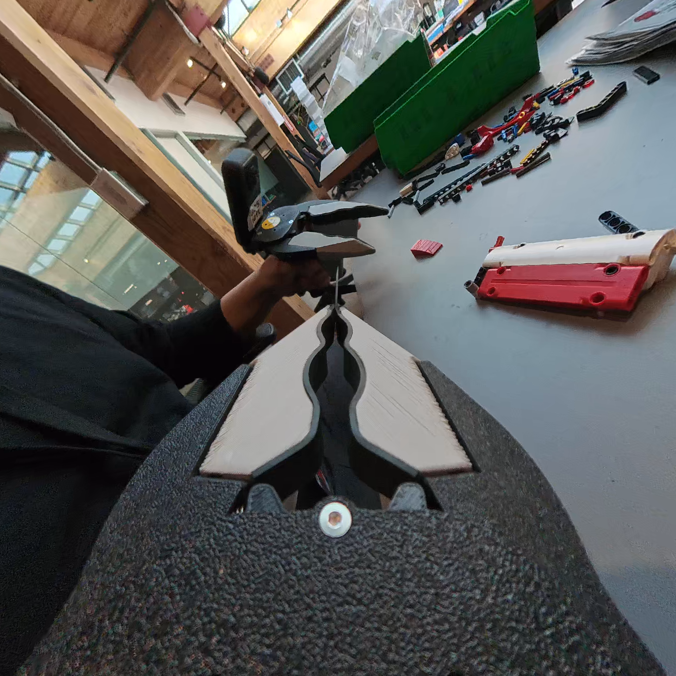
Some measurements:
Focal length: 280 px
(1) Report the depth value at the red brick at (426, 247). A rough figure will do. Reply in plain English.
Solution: 32 cm from the camera.
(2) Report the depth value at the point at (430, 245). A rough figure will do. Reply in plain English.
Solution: 32 cm from the camera.
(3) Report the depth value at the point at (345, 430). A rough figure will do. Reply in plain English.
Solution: 23 cm from the camera.
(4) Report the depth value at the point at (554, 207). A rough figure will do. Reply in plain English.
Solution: 24 cm from the camera.
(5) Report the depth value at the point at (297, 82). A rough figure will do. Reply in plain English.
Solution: 369 cm from the camera.
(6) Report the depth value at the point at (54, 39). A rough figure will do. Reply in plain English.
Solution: 310 cm from the camera.
